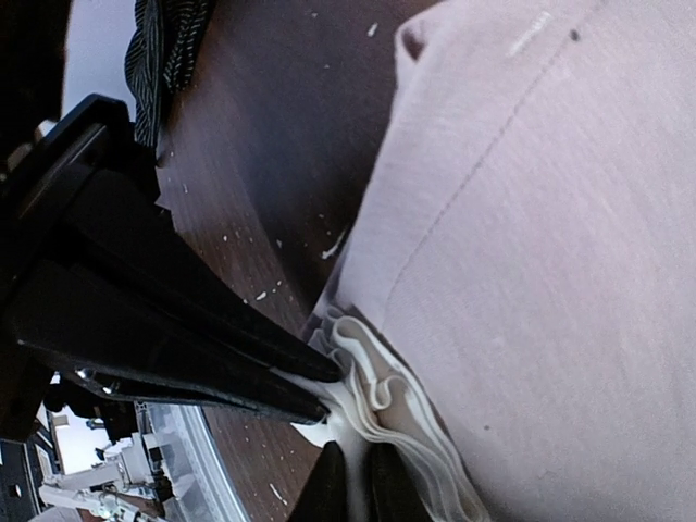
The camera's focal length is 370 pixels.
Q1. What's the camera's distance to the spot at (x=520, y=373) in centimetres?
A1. 6.3 centimeters

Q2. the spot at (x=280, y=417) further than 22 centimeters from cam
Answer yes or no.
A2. no

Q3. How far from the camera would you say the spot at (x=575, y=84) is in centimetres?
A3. 5.0 centimeters

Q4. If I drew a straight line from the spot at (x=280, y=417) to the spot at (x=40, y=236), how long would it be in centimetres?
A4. 7.8 centimeters

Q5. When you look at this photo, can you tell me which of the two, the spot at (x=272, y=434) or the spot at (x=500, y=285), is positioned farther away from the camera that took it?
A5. the spot at (x=272, y=434)

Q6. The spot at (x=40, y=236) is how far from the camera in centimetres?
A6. 6.4 centimeters

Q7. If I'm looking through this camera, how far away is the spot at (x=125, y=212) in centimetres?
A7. 7.8 centimeters

